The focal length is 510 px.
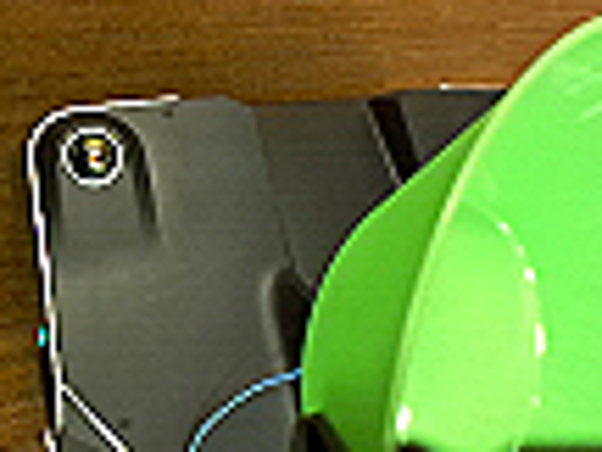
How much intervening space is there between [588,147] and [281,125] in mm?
462

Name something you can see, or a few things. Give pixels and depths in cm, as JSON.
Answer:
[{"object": "bright green bowl", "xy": [532, 248], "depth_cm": 19.6}]

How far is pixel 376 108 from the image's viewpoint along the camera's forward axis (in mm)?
657

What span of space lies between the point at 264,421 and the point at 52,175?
0.28 m

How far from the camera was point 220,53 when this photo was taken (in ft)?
2.38

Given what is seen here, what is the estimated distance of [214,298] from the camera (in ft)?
1.49

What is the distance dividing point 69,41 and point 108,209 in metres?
0.35

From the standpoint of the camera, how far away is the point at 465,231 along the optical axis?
0.19 meters

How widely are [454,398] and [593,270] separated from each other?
0.221 ft

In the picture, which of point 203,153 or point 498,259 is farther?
point 203,153

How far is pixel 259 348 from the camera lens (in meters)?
0.45

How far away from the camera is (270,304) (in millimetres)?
472

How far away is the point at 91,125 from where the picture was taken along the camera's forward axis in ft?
1.47

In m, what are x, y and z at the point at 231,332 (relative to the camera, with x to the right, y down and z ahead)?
(-0.063, 0.095, 0.450)

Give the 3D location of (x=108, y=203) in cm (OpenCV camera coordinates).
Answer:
(-17.5, -2.0, 44.4)

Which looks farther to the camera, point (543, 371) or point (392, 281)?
point (543, 371)

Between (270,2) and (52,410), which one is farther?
(270,2)

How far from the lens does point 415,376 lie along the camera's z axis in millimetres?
177
